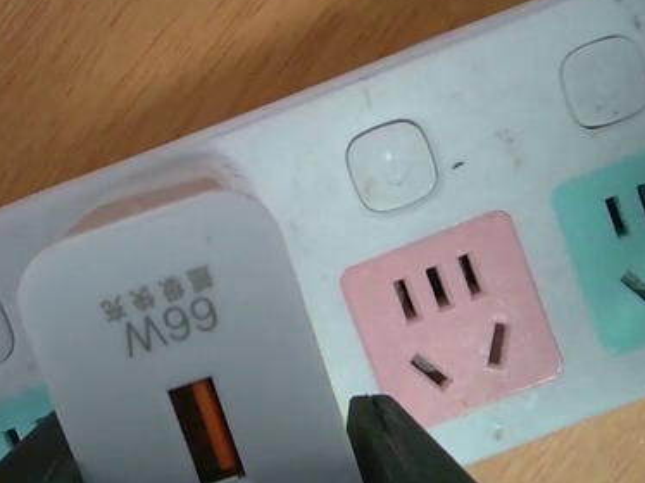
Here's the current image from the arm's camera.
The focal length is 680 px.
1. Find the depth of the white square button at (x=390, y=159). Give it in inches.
Close to 4.8 in.
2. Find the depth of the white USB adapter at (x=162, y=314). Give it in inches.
Close to 2.8 in.
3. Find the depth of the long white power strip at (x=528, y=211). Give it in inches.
Close to 4.8 in.
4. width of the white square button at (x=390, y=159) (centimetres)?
1.5 cm
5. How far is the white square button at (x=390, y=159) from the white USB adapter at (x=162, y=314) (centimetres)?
About 6.5 cm apart.
